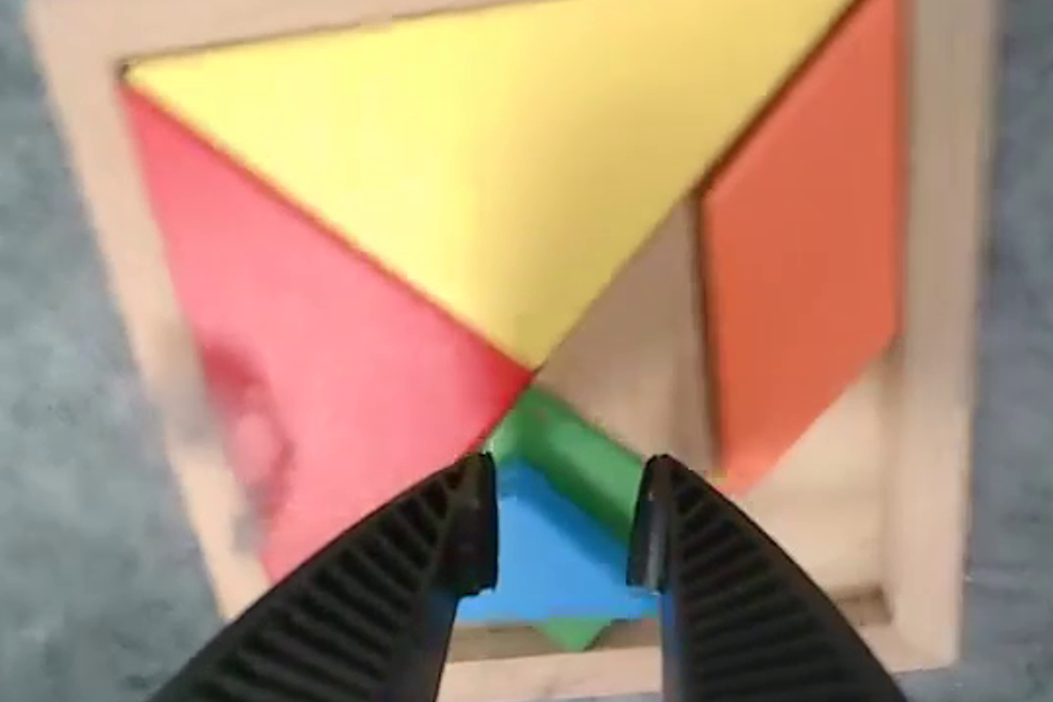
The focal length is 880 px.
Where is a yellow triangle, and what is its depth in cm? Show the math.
Location: (498, 151)
Opposite edges: (502, 6), (553, 343)
Apparent size = sqrt((553 - 502)^2 + (343 - 6)^2) = 341 px
Real size ≈ 4.6 cm
Distance from the camera = focal length * real size / apparent size = 880 * 4.6 / 341 = 11.9 cm
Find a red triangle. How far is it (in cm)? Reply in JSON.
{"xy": [350, 389], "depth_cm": 13.1}
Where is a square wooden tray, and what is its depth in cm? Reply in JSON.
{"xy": [884, 550], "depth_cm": 14.3}
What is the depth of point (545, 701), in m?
0.165
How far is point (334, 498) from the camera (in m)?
0.138
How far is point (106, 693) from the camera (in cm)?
17.0
